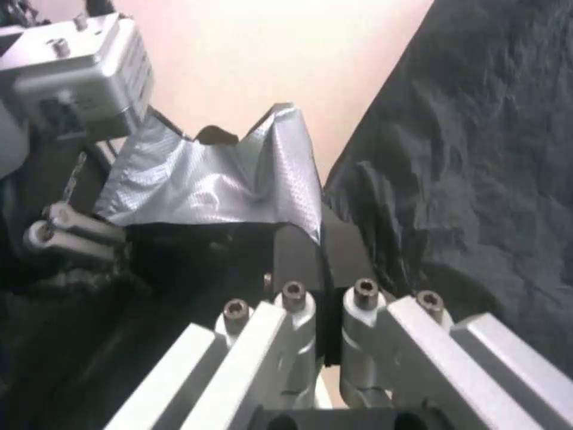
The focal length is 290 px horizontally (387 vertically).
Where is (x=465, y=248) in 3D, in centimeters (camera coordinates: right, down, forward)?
(19.2, 2.7, 31.0)

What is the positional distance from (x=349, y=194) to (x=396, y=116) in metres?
0.090

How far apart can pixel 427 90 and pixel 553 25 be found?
0.128 m

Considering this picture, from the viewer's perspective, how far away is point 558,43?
302 millimetres

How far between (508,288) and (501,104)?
152mm

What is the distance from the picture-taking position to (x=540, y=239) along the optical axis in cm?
29.1

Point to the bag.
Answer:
(215, 185)

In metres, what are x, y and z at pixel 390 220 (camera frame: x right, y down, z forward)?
(0.121, 0.004, 0.340)

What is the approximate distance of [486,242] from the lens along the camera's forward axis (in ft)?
1.006

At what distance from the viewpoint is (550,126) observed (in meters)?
0.299

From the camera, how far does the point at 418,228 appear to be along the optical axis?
0.326 m

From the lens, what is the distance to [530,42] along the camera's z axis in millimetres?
309

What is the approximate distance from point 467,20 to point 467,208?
0.161 m

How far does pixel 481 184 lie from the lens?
31.8cm

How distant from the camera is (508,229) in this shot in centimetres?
30.2
